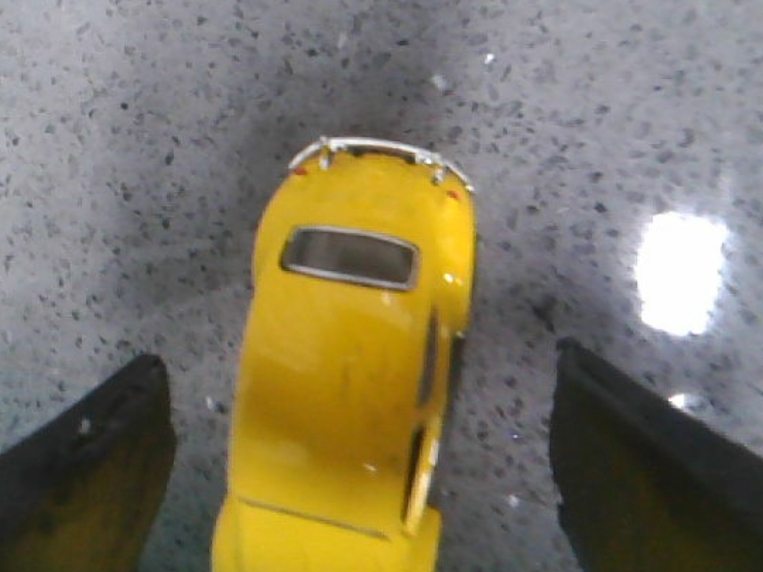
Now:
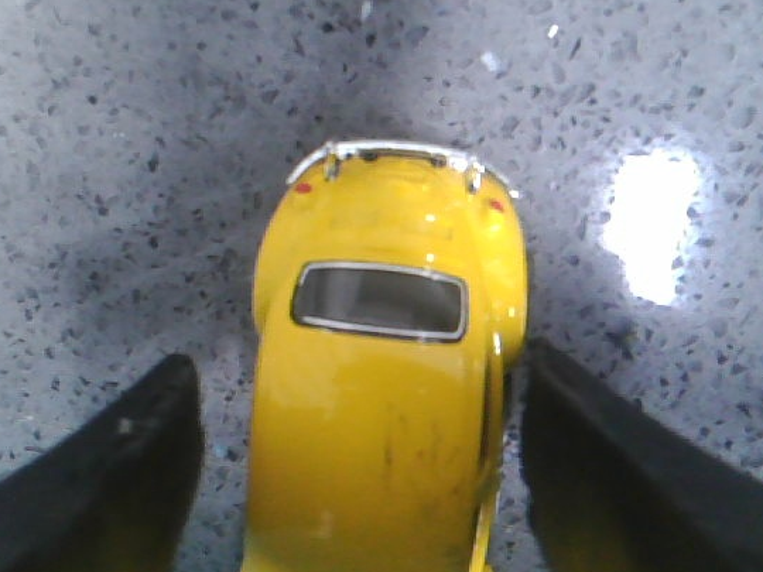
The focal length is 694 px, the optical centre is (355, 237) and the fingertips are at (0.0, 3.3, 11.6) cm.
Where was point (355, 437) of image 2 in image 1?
[322, 362]
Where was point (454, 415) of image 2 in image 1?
[399, 347]
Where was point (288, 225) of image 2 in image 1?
[285, 200]
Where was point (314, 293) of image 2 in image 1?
[299, 248]
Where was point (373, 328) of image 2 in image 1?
[343, 276]
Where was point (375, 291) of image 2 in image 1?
[347, 249]
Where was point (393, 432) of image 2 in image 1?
[351, 358]
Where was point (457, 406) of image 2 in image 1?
[402, 340]
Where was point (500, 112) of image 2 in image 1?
[447, 122]
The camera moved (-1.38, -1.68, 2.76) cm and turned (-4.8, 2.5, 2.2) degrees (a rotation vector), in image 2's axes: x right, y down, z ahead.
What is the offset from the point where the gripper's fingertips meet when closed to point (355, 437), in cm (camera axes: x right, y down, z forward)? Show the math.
In image 1: (322, 362)
Lens distortion: small
Corrected for the turn = (322, 362) rotated by (4.8, -2.5, -2.2) degrees = (296, 305)
Parallax in y = 305 - 437 = -132 px
Pixels from centre = 305 - 237 = 68 px
Depth = (focal length * move down - pixels from centre * move ahead) / parallax = (694 * (-1.68) - 68 * 2.76) / (-132) = (-1165.92 - 187.68) / (-132) = -1353.6 / (-132) = 10.3 cm
Right of the camera = (x - centre x) * depth / focal length = (355 - 355) * 10.3 / 694 = 0.0 cm
Down from the camera = (y - centre y) * depth / focal length = (437 - 237) * 10.3 / 694 = 3.0 cm
Offset = (right, down, depth) - fingertips = (0.0, 3.0, 10.3) - (0.0, 3.3, 11.6) = (0.0, -0.3, -1.3) cm
Would the fingertips close on that exact spot? yes
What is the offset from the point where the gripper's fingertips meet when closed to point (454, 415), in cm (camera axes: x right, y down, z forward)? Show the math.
In image 1: (399, 347)
Lens distortion: small
Corrected for the turn = (399, 347) rotated by (4.8, -2.5, -2.2) degrees = (371, 287)
Parallax in y = 287 - 415 = -128 px
Pixels from centre = 287 - 237 = 50 px
Depth = (focal length * move down - pixels from centre * move ahead) / parallax = (694 * (-1.68) - 50 * 2.76) / (-128) = (-1165.92 - 138) / (-128) = -1303.92 / (-128) = 10.2 cm
Right of the camera = (x - centre x) * depth / focal length = (454 - 355) * 10.2 / 694 = 1.5 cm
Down from the camera = (y - centre y) * depth / focal length = (415 - 237) * 10.2 / 694 = 2.6 cm
Offset = (right, down, depth) - fingertips = (1.5, 2.6, 10.2) - (0.0, 3.3, 11.6) = (1.5, -0.7, -1.4) cm
Would the fingertips close on that exact spot? maybe
